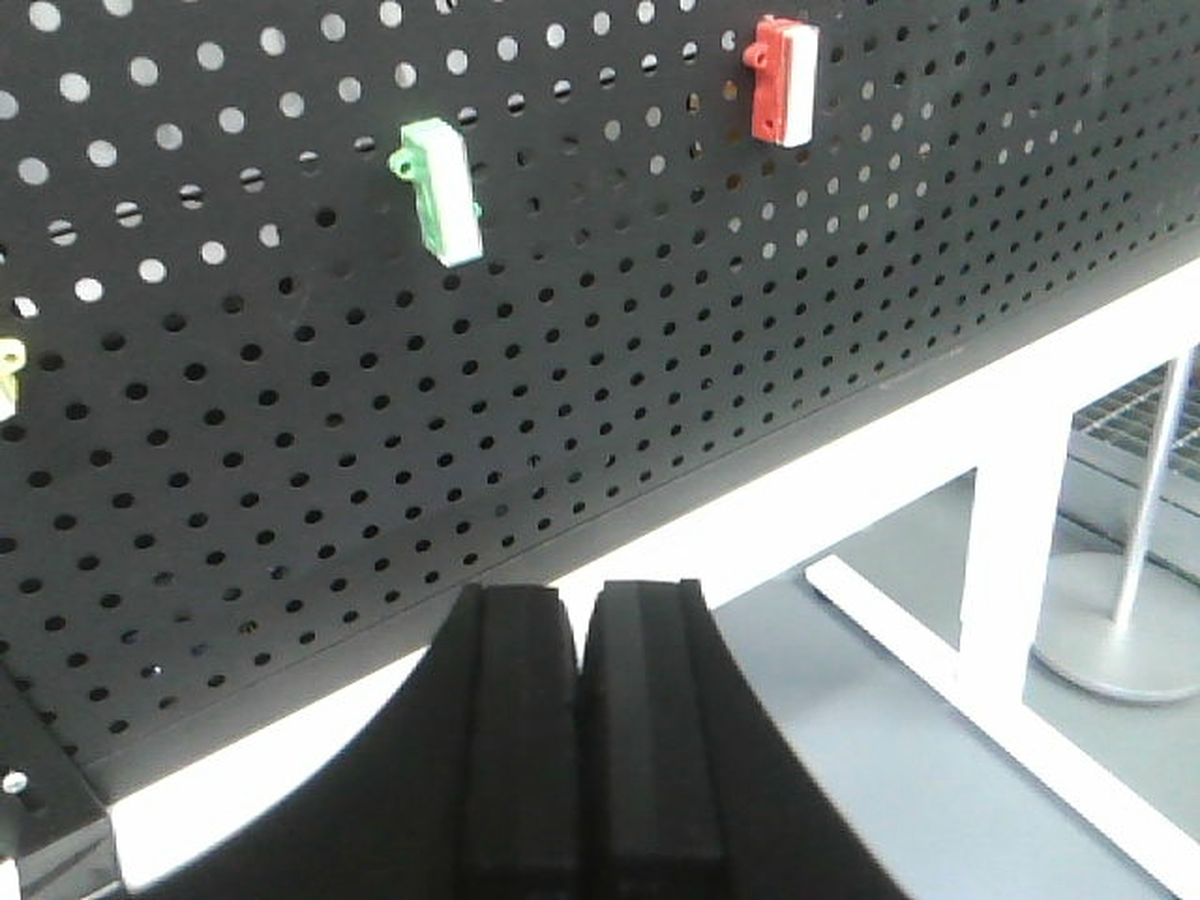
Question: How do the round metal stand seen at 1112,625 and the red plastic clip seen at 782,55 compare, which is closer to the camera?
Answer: The red plastic clip.

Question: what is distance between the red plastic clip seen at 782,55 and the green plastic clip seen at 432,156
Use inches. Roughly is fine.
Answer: 5 inches.

